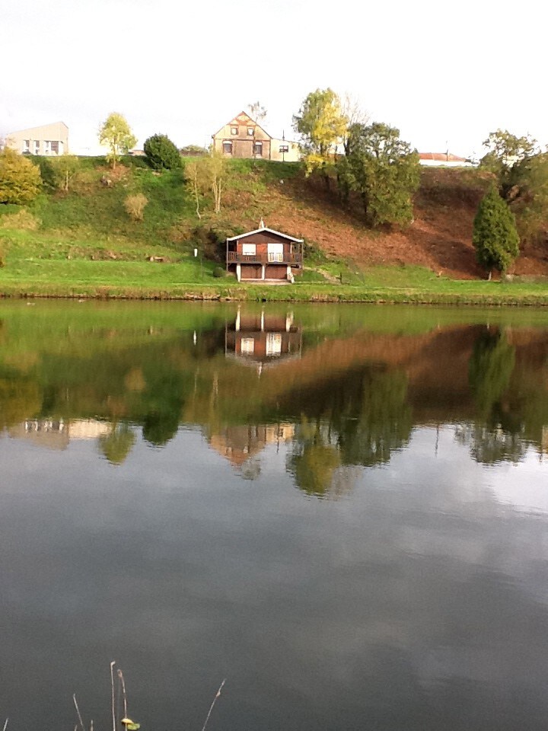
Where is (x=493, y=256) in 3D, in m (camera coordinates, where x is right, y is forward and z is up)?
(22.09, 69.06, 10.91)

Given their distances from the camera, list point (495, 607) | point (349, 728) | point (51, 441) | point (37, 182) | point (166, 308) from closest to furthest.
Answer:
point (349, 728) → point (495, 607) → point (51, 441) → point (166, 308) → point (37, 182)

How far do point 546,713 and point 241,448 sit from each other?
909 centimetres

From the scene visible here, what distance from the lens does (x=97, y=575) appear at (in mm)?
8742

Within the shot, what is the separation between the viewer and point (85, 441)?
586 inches

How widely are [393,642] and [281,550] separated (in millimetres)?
2494

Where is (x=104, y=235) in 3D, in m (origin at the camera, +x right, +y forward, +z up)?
(-17.82, 72.25, 13.66)

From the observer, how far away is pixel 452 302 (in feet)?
200

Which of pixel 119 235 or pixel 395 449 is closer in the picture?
pixel 395 449

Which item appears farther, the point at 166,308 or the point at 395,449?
the point at 166,308

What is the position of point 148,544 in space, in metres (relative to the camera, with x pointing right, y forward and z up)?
(-1.78, 9.73, -2.53)

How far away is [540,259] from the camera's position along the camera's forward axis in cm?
7644

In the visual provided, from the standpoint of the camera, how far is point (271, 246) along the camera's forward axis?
219 ft

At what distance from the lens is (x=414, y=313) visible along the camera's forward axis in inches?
1989

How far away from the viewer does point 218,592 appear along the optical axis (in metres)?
8.38

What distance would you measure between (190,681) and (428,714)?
90.0 inches

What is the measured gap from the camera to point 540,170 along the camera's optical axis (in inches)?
2859

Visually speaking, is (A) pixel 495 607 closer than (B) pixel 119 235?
Yes

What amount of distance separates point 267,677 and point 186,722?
3.23 feet

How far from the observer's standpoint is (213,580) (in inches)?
342

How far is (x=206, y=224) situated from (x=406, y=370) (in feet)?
163

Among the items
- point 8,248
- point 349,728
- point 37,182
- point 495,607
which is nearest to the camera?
point 349,728

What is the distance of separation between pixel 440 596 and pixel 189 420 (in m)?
9.62
